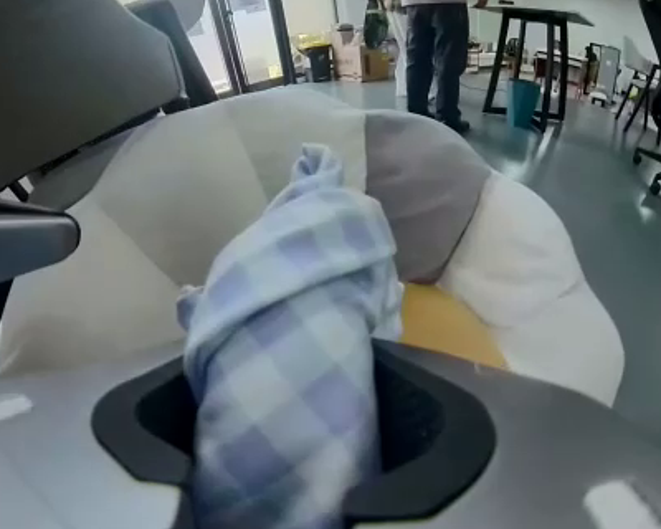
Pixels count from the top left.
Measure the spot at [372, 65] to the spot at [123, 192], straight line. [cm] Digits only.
333.2
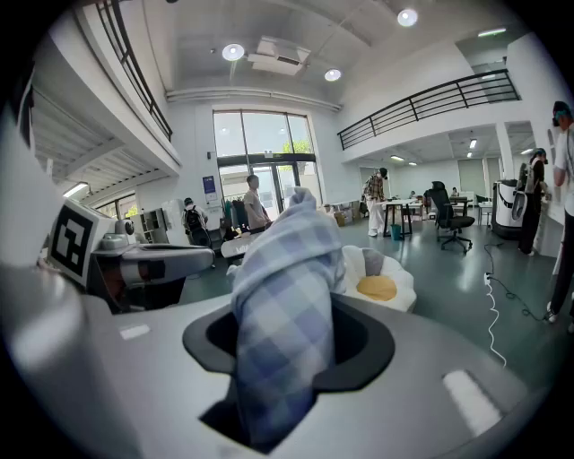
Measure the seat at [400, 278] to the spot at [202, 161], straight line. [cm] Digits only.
445.3
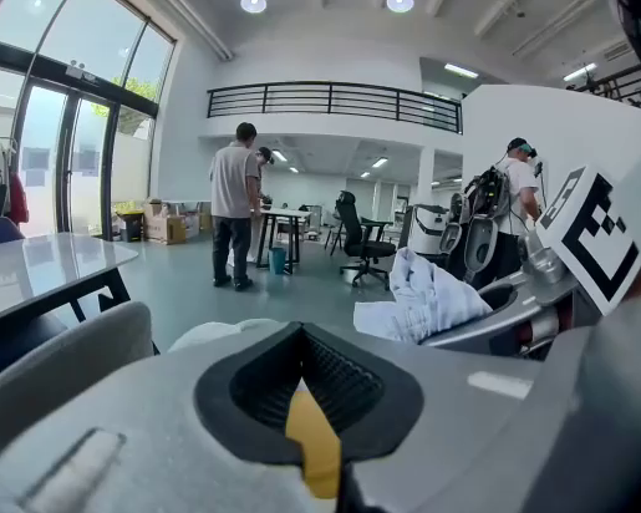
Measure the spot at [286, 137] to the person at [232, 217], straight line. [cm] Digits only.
343.3
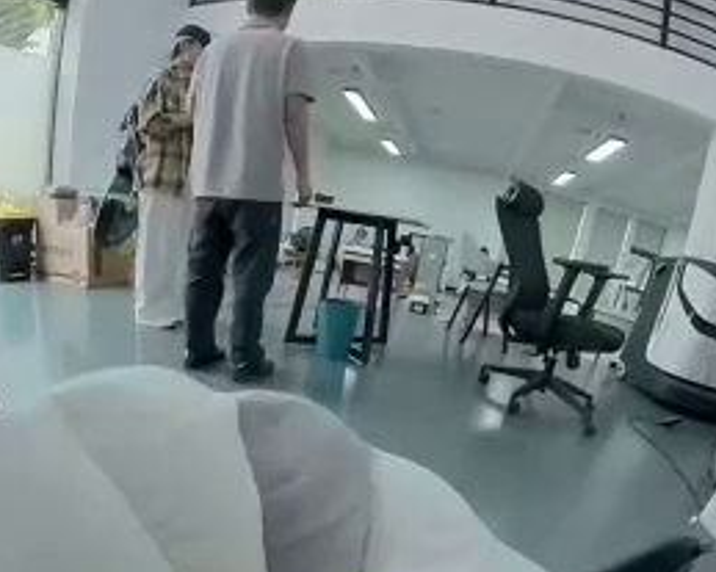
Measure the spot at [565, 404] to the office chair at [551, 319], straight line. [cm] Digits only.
63.6
